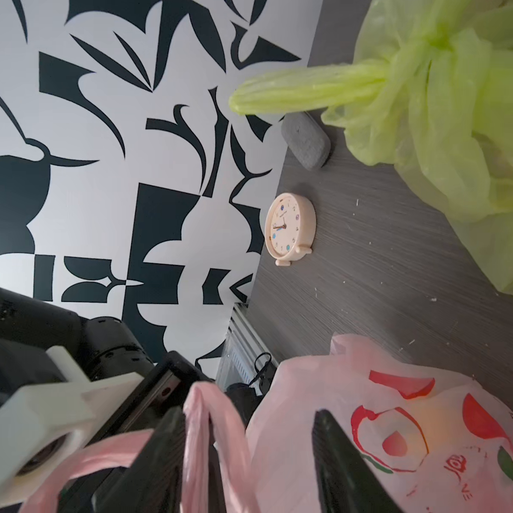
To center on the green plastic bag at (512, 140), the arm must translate right.
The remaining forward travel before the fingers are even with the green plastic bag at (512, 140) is 4.0 in.
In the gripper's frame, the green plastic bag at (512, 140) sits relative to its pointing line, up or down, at 2.9 in up.
